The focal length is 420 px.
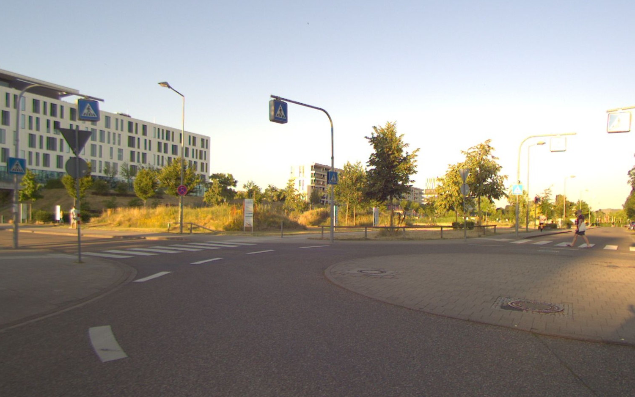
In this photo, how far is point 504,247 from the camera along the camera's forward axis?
58.0 feet

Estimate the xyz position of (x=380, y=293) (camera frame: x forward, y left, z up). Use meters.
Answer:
(7.57, -1.16, -1.68)

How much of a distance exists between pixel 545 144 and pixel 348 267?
66.5 feet

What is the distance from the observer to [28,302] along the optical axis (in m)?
7.05

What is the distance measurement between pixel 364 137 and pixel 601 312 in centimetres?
2006

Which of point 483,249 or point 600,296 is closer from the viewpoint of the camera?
point 600,296

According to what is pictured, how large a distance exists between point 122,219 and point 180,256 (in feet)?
88.9

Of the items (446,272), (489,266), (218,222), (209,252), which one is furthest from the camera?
(218,222)

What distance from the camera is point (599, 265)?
40.7ft

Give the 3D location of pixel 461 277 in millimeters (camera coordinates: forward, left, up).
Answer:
(9655, -3364, -1761)

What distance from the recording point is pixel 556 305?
271 inches

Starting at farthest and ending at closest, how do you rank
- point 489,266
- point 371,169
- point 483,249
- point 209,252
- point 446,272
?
point 371,169 → point 483,249 → point 209,252 → point 489,266 → point 446,272

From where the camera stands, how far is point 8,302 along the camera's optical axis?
6.99 meters

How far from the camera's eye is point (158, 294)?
7633 millimetres

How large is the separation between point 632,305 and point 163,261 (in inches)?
451

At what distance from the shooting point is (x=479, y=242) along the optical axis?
810 inches

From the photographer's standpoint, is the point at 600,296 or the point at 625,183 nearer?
the point at 600,296

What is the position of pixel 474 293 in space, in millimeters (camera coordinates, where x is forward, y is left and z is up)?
(7746, -2943, -1711)

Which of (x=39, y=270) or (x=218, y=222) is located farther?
(x=218, y=222)

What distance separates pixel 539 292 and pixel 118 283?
340 inches

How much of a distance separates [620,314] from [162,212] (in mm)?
36732

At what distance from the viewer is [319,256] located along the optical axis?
13.7m

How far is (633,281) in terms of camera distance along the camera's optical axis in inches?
358
